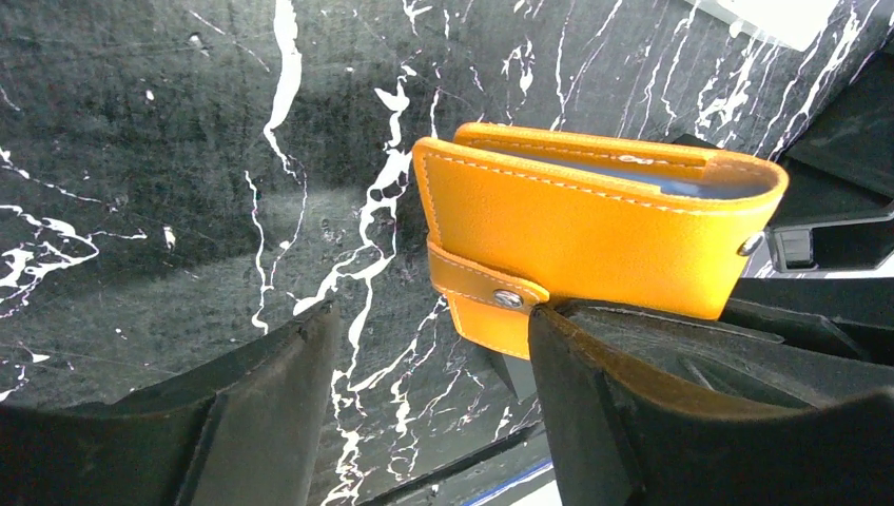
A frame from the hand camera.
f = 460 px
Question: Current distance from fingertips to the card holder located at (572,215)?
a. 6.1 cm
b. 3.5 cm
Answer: a. 6.1 cm

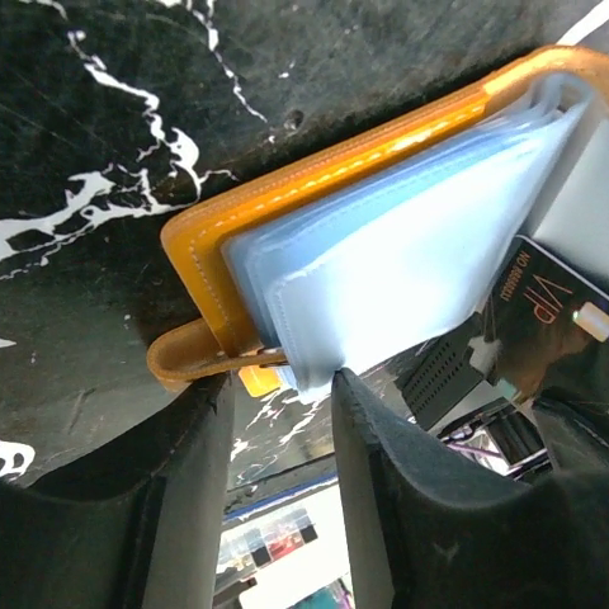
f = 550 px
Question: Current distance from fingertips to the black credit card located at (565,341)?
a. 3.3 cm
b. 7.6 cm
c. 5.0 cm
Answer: b. 7.6 cm

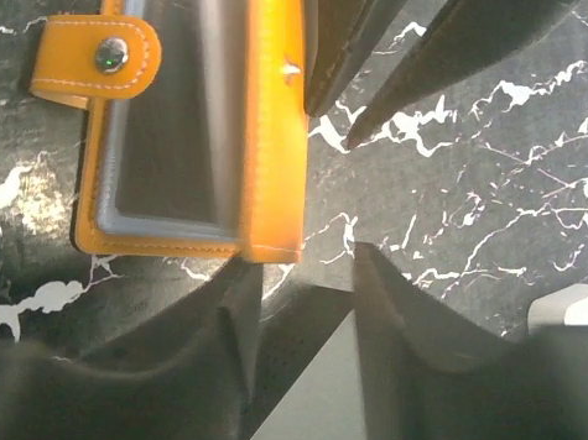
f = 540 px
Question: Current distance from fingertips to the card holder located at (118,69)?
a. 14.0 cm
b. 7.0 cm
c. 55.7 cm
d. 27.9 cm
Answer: b. 7.0 cm

